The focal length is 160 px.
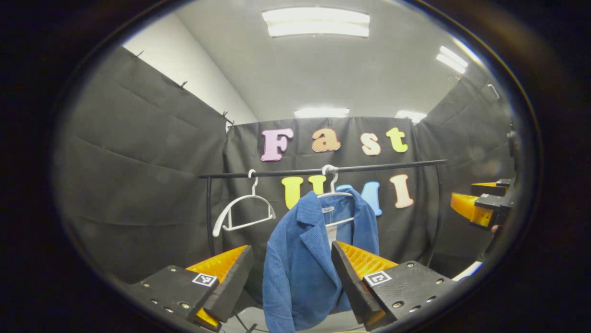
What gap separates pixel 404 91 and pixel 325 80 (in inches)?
56.99

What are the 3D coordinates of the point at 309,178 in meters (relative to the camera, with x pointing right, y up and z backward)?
(0.115, -0.113, -1.237)

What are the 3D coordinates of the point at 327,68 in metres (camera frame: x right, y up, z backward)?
(0.513, 1.715, -1.878)

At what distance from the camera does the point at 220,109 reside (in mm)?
1481

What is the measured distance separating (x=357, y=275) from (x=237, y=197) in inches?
50.17

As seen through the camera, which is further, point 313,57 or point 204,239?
point 313,57

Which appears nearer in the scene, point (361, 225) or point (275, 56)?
point (361, 225)

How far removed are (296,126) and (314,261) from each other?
1322 millimetres

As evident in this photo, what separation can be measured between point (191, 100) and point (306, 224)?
1.431 metres

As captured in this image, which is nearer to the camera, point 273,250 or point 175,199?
point 273,250

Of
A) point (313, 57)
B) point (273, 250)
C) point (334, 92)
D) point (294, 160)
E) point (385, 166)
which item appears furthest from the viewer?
point (334, 92)

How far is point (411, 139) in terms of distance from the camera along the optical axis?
110.0 centimetres

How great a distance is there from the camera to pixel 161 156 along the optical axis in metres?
0.736

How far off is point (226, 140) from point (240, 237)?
1064 mm

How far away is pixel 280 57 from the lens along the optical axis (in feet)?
5.726

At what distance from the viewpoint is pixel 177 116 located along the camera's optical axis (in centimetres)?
87.8

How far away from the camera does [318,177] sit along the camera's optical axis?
1.229 meters

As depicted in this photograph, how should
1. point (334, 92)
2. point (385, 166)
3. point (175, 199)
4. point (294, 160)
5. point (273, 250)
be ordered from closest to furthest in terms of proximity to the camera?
point (273, 250) < point (385, 166) < point (175, 199) < point (294, 160) < point (334, 92)

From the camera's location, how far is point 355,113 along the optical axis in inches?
114.10

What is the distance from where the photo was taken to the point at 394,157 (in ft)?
3.846

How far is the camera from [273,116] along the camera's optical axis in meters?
3.365

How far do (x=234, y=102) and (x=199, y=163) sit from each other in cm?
167.4

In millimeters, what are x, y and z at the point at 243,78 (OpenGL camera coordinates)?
(-894, 1744, -2152)
